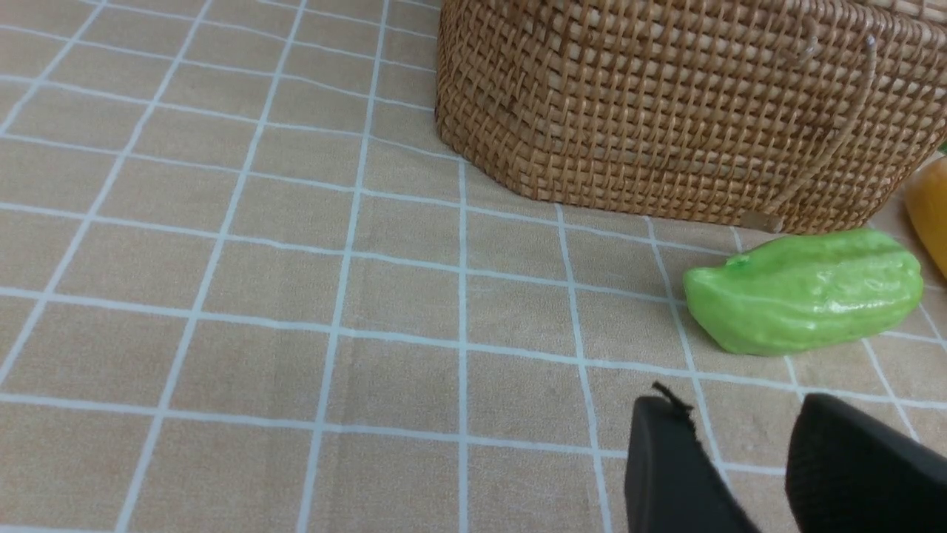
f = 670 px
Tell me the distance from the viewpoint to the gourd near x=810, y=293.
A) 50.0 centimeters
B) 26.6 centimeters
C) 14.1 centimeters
B
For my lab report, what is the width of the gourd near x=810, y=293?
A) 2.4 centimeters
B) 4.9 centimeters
B
